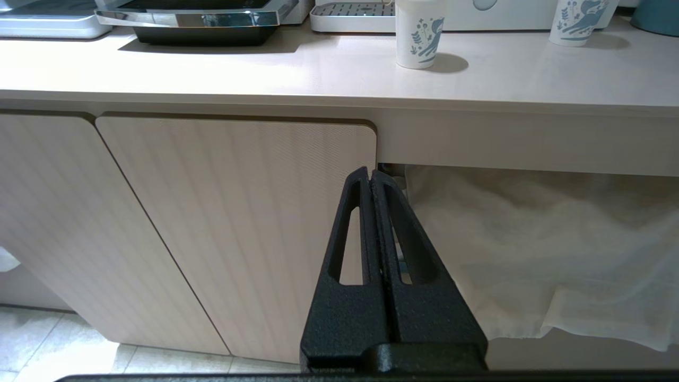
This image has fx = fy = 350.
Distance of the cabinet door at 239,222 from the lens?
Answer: 61.0 centimeters
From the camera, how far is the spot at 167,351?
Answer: 110.6 centimeters
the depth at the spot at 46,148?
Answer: 55.0 centimeters
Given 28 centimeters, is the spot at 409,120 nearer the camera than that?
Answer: no
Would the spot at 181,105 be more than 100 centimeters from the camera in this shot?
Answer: no
